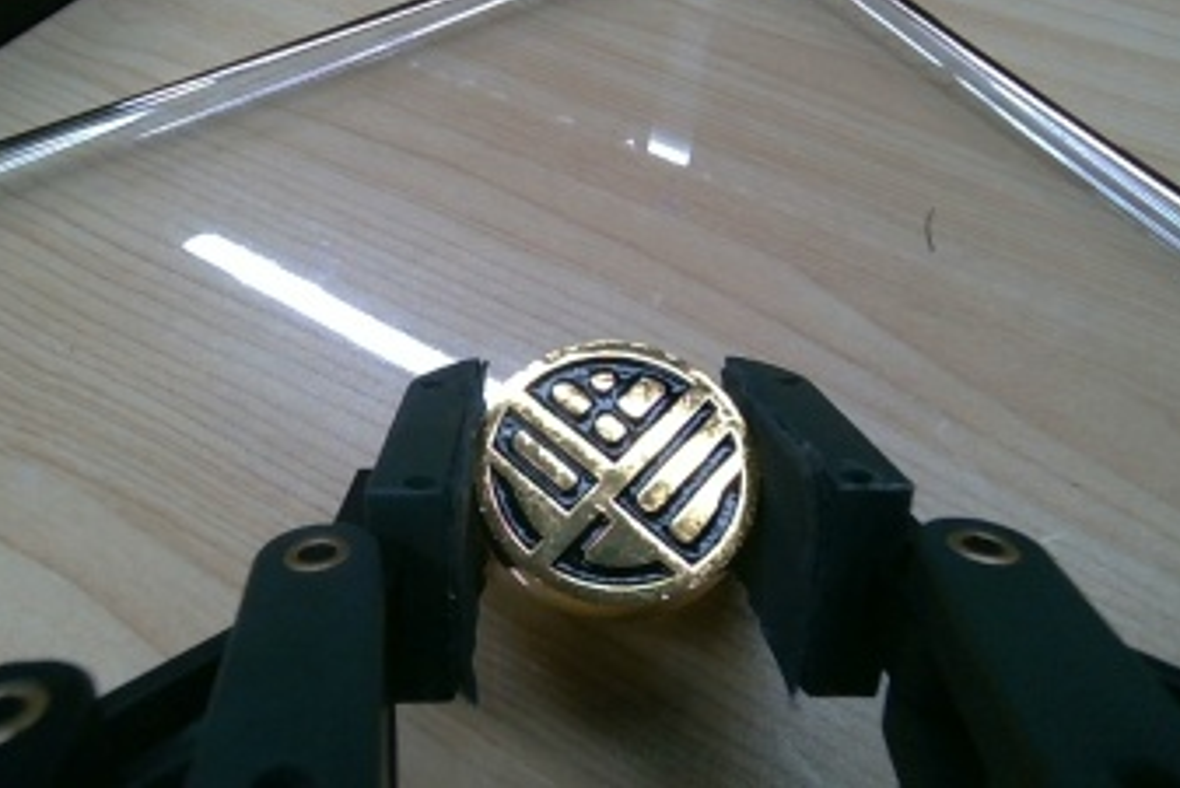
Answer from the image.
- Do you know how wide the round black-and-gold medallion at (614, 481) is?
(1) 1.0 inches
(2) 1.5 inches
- (1)
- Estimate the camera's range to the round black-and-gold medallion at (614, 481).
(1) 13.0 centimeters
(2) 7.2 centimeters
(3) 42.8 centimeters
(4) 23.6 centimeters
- (2)
